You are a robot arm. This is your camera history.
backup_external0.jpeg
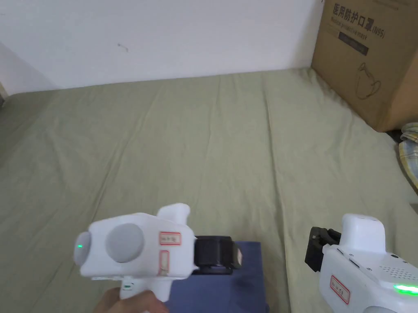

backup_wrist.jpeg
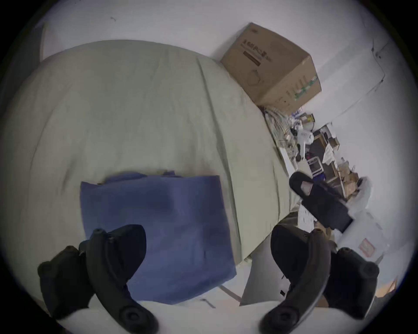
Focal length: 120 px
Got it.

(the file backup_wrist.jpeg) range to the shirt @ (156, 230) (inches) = 6.7
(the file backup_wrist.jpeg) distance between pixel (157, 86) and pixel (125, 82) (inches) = 4.2
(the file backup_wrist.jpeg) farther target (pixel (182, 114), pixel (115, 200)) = pixel (182, 114)
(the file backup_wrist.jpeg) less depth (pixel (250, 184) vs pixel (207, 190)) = pixel (207, 190)
